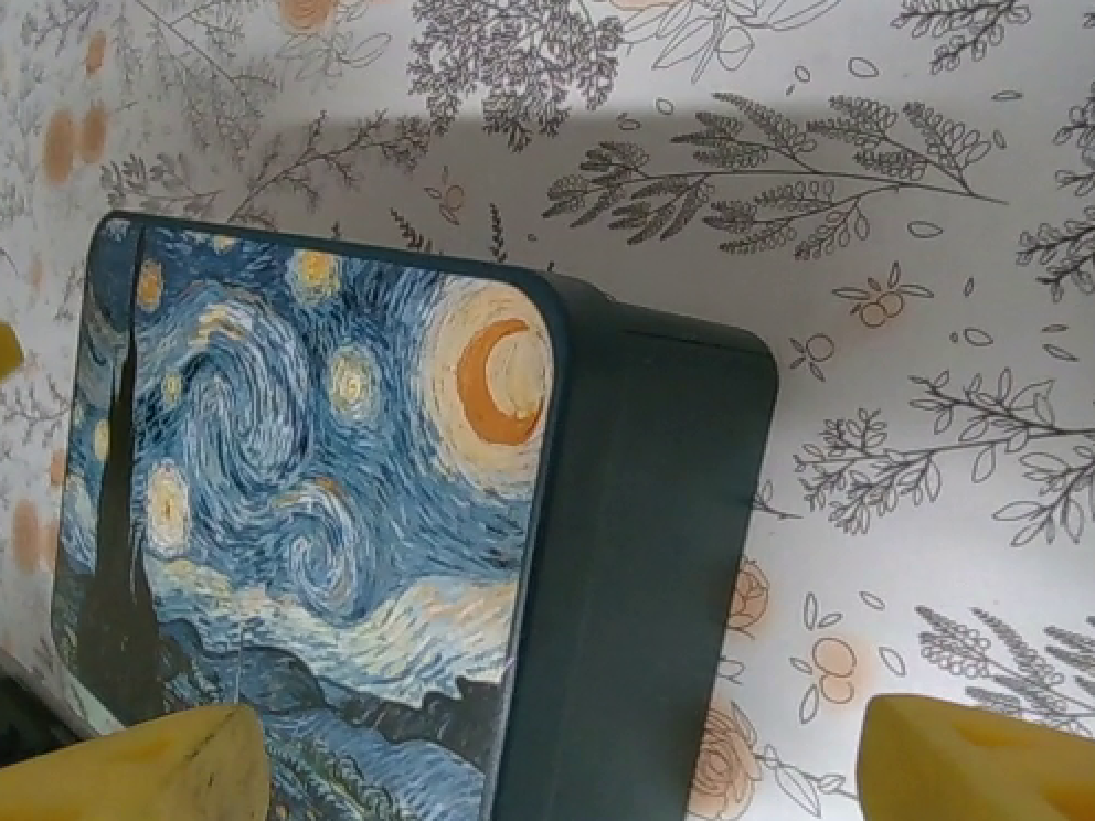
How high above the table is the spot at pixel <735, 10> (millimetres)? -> 0
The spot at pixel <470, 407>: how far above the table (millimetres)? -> 76
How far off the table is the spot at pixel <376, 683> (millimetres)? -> 75
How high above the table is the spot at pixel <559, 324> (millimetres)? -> 75
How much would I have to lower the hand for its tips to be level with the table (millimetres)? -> 101
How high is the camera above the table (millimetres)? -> 175
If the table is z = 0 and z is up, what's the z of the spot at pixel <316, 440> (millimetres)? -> 76
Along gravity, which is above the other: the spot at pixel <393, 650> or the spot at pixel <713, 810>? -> spot at pixel <393, 650>
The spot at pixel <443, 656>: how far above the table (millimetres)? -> 75
